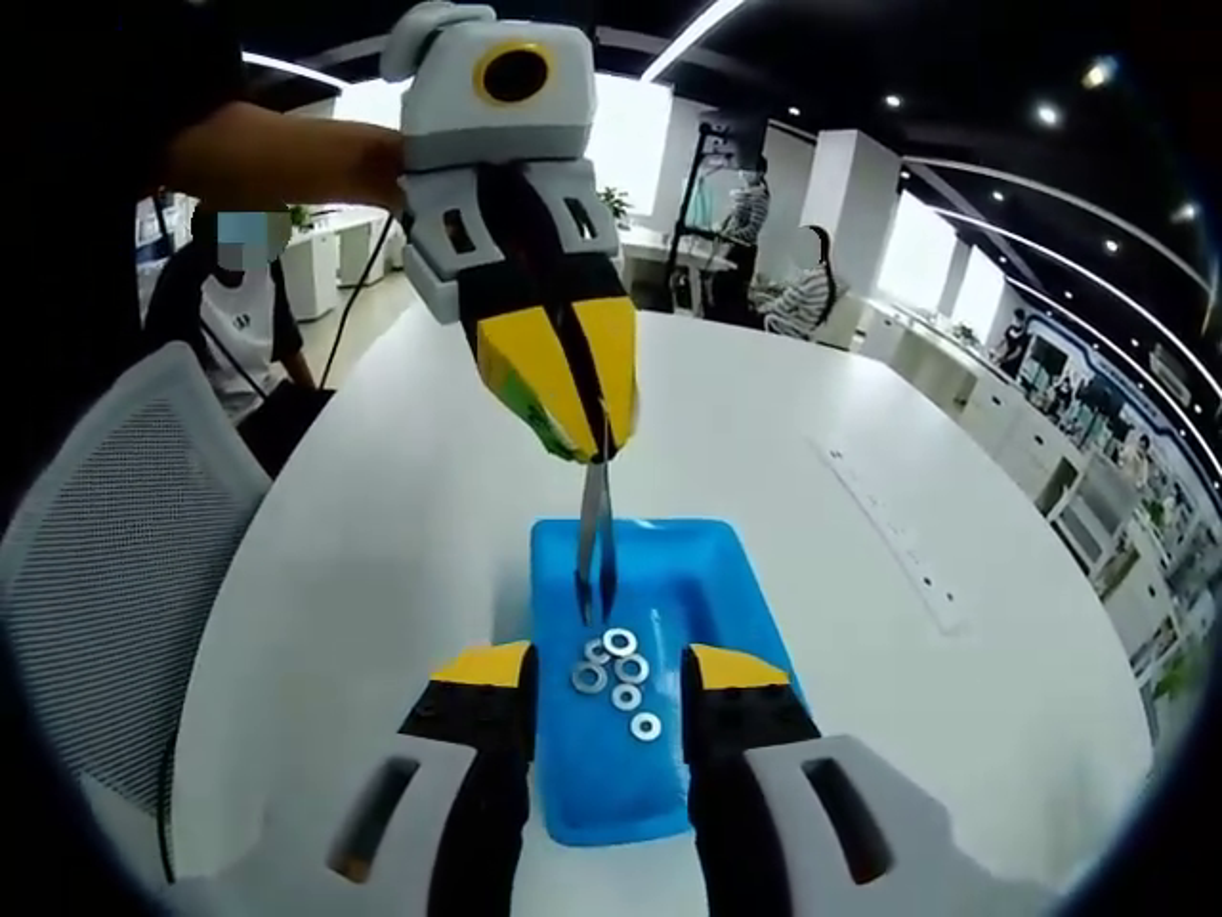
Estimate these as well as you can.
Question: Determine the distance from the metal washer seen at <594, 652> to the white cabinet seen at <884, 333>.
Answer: 127.0 in

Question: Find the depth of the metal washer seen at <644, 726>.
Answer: 7.1 in

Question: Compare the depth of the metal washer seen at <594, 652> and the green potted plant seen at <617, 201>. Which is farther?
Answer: the green potted plant

